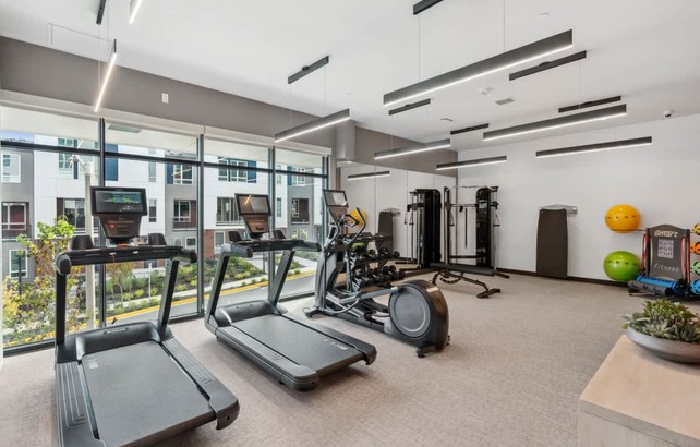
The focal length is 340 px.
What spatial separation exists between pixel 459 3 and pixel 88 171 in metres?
4.67

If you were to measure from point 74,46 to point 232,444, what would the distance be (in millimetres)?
4539

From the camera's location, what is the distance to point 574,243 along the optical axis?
25.6 ft

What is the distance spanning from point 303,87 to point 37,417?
15.5 feet

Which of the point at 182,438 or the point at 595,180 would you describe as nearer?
the point at 182,438

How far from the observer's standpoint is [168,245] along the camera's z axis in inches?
135

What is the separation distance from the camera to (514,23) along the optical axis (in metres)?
3.48

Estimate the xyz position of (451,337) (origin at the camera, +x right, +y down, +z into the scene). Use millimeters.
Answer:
(1270, 1421, 4230)

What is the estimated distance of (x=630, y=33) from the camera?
363 centimetres

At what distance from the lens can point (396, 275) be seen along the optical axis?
510 cm

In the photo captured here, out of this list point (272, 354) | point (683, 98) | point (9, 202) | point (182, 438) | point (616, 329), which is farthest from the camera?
point (683, 98)

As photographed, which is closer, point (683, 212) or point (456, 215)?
point (683, 212)

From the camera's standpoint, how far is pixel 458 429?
2410 mm

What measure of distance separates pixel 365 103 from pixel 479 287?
4392 millimetres

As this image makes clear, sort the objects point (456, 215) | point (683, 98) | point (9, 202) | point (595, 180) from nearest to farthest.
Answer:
point (9, 202)
point (683, 98)
point (595, 180)
point (456, 215)

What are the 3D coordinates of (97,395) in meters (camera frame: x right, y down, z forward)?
(-1.84, 1.25, 2.47)

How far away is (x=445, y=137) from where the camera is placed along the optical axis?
333 inches

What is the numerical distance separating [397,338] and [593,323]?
2948mm

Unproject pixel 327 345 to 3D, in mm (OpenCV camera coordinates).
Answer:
(-230, 1245, 3470)

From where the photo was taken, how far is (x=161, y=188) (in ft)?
16.1

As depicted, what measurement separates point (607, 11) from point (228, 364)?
5.10 m

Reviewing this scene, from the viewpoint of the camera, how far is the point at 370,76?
190 inches

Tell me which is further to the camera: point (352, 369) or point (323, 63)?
point (323, 63)
